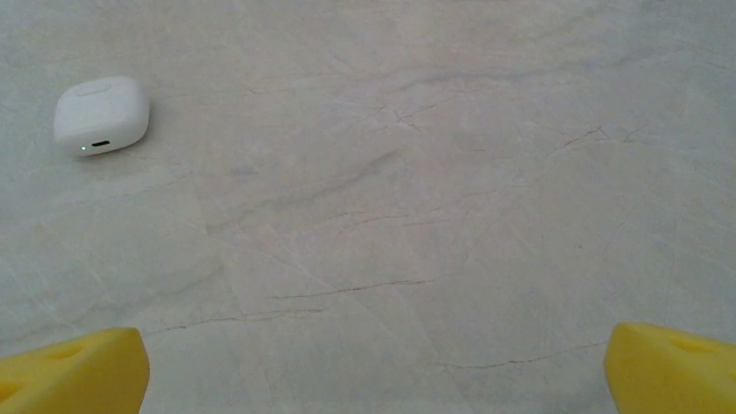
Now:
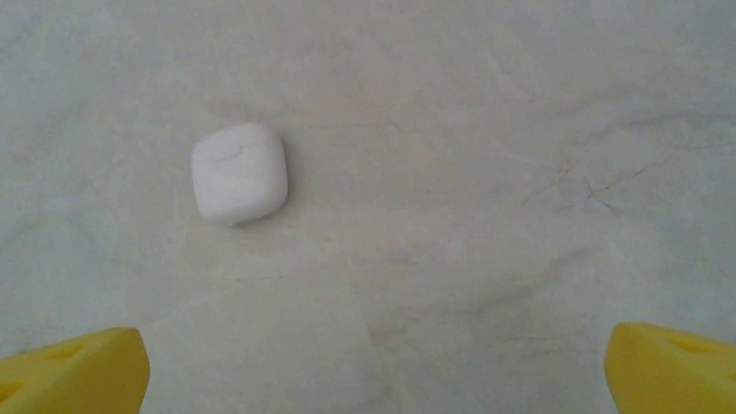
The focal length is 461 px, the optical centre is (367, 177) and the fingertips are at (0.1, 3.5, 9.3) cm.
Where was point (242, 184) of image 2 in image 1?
[106, 109]
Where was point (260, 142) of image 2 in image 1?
[129, 84]
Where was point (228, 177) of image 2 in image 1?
[93, 105]
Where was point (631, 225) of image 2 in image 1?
[429, 134]
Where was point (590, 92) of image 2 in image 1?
[397, 67]
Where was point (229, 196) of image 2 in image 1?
[89, 120]
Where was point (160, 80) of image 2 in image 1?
[42, 72]
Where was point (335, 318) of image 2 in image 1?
[174, 219]
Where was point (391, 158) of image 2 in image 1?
[244, 109]
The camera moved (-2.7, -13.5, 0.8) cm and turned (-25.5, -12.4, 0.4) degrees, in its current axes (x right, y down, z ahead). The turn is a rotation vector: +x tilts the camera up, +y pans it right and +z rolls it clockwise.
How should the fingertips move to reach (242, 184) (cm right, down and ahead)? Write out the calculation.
Match in image 1: (106, 109)
Lens distortion: small
Corrected for the turn = (106, 109) rotated by (25.5, 12.4, -0.4) degrees = (192, -111)
Parallax in y = -111 - 184 = -295 px
Pixels from centre = -111 - 177 = -288 px
Depth = (focal length · move down - pixels from centre · move ahead) / parallax = (461 · (-13.5) - (-288) · 0.8) / (-295) = (-6223.5 - (-230.4)) / (-295) = -5993.1 / (-295) = 20.3 cm
Right of the camera = (x - centre x) · depth / focal length = (242 - 367) · 20.3 / 461 = -5.5 cm
Down from the camera = (y - centre y) · depth / focal length = (184 - 177) · 20.3 / 461 = 0.3 cm
From the fingertips = (right, down, depth) - fingertips = (-5.5, 0.3, 20.3) - (0.1, 3.5, 9.3) = (-5.6, -3.2, 11.0) cm
Between the fingers? no
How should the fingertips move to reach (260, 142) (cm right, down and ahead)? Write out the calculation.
Match in image 1: (129, 84)
Lens distortion: small
Corrected for the turn = (129, 84) rotated by (25.5, 12.4, -0.4) degrees = (209, -145)
Parallax in y = -145 - 142 = -287 px
Pixels from centre = -145 - 177 = -322 px
Depth = (focal length · move down - pixels from centre · move ahead) / parallax = (461 · (-13.5) - (-322) · 0.8) / (-287) = (-6223.5 - (-257.6)) / (-287) = -5965.9 / (-287) = 20.8 cm
Right of the camera = (x - centre x) · depth / focal length = (260 - 367) · 20.8 / 461 = -4.8 cm
Down from the camera = (y - centre y) · depth / focal length = (142 - 177) · 20.8 / 461 = -1.6 cm
From the fingertips = (right, down, depth) - fingertips = (-4.8, -1.6, 20.8) - (0.1, 3.5, 9.3) = (-4.9, -5.1, 11.5) cm
Between the fingers? no
